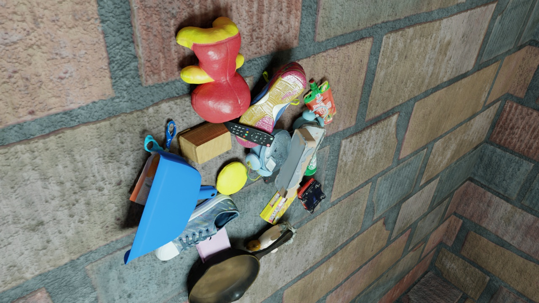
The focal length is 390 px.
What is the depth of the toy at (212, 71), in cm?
77.7
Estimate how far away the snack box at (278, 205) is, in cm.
121.7
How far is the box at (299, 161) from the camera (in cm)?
107.8
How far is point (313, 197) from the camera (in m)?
1.254
